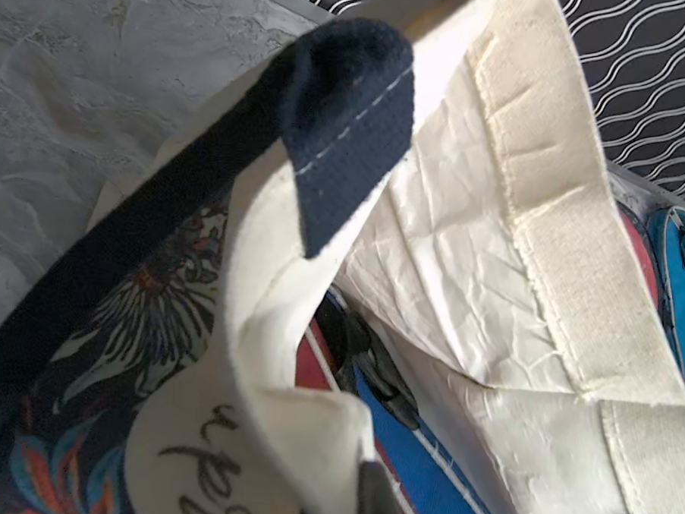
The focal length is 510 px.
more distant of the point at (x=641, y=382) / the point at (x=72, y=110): The point at (x=72, y=110).
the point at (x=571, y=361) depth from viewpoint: 23.7 cm.
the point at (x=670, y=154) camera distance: 68.8 cm.
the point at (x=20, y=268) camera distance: 26.5 cm.
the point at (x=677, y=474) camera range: 24.4 cm.
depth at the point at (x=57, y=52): 29.7 cm.
